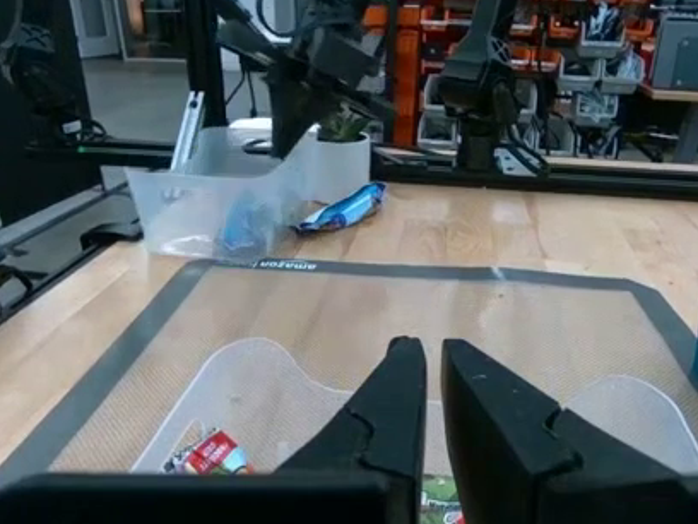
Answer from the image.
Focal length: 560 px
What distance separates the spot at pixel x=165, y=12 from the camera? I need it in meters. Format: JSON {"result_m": 4.25}
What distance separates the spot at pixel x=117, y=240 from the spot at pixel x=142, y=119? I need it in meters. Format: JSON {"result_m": 3.00}
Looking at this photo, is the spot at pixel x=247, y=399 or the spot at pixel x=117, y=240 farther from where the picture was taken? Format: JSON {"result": "spot at pixel x=117, y=240"}
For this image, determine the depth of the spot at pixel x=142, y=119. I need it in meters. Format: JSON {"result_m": 3.29}
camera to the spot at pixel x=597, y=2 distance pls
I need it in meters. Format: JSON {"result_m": 1.99}
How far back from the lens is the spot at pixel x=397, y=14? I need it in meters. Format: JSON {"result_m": 2.47}
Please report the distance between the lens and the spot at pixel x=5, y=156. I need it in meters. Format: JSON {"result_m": 2.61}
